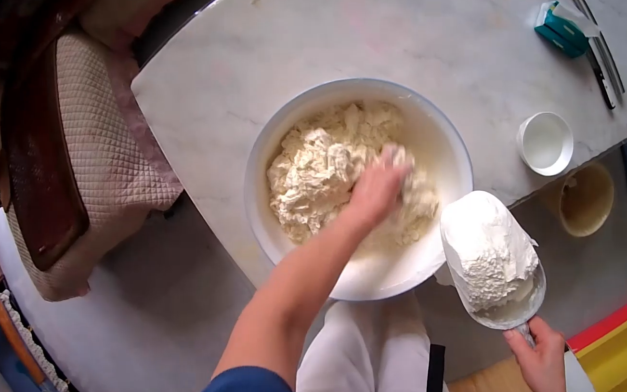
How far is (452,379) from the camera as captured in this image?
4.125ft

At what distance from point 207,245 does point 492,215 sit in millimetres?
1009

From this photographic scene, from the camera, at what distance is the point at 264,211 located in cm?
51.7

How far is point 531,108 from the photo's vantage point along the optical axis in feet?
1.572

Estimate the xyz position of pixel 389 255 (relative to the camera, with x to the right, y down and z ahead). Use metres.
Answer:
(0.145, 0.113, 0.548)

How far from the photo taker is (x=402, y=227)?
0.541 m

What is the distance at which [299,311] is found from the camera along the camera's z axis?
31.0 cm

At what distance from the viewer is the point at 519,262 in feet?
0.852

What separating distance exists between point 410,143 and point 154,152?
87.8cm

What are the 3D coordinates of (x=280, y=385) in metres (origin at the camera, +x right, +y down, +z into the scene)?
(-0.035, 0.154, 0.210)

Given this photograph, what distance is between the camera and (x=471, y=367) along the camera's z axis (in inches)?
44.41

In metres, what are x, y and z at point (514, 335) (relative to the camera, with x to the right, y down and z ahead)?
(0.245, 0.170, 0.275)

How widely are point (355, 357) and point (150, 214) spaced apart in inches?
33.95

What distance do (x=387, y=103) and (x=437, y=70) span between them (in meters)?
0.153

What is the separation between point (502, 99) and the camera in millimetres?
494

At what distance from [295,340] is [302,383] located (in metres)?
0.251

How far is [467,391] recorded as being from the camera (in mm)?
1099
